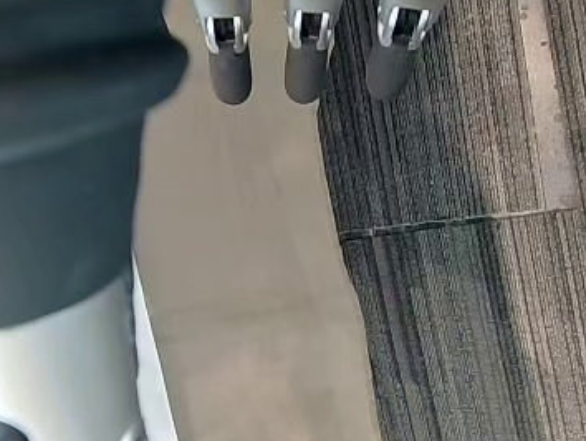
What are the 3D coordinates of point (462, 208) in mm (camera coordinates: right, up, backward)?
(202, 15, -604)

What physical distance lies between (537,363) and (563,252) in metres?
0.143

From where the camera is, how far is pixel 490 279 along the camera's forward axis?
611 mm

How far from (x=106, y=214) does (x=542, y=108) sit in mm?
579

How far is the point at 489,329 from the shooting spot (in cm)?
62.7

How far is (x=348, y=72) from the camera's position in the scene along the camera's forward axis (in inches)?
24.59

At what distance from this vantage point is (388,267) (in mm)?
659

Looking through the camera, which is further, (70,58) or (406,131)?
(406,131)

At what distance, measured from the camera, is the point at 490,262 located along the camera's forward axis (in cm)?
60.6

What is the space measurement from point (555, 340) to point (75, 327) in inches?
25.30

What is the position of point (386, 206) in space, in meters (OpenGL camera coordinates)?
(0.119, 0.018, -0.641)

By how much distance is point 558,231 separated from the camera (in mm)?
571

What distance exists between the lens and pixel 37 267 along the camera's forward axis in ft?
0.201

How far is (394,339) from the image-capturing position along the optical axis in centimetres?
67.8

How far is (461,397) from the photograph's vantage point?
0.661 m

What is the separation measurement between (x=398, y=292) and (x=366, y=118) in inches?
9.02

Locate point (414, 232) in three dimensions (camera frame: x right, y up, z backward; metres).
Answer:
(0.153, -0.015, -0.635)

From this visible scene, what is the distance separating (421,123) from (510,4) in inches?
6.02

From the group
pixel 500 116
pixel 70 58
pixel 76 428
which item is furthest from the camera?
pixel 500 116

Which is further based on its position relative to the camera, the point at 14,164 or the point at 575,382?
the point at 575,382

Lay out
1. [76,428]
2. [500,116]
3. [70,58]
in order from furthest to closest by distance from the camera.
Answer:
[500,116]
[76,428]
[70,58]

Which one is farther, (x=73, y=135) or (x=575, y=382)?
(x=575, y=382)

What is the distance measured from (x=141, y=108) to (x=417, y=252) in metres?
0.605
